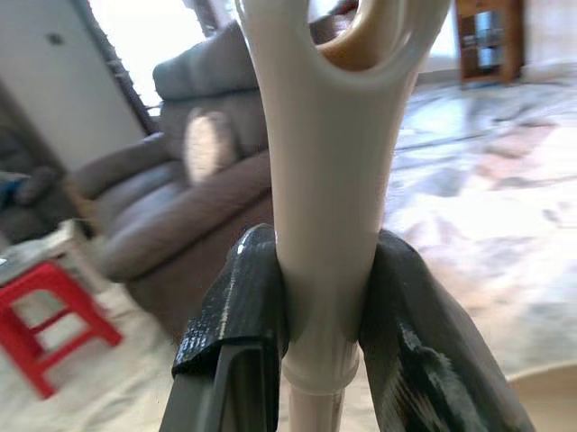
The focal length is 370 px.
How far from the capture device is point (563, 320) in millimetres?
890

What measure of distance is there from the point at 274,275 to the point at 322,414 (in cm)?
6.1

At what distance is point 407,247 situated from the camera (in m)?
0.084

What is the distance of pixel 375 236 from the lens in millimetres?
73

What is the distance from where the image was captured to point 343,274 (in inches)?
2.86

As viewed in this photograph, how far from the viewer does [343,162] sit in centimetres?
6.0

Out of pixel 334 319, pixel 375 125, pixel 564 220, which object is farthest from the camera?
pixel 564 220

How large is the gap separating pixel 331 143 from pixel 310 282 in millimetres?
29

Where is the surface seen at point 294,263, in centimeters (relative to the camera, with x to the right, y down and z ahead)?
(0.1, 0.9, 7.2)

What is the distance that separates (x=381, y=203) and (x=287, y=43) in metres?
0.033

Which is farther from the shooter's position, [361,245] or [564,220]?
[564,220]

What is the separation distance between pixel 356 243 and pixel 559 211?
140.0cm

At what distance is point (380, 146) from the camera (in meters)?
0.062

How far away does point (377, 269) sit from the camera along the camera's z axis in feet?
0.257

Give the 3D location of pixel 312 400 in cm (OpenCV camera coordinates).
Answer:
(0.6, 5.2, 10.2)

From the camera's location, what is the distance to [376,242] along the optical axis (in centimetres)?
7.6

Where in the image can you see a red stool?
(45, 319)
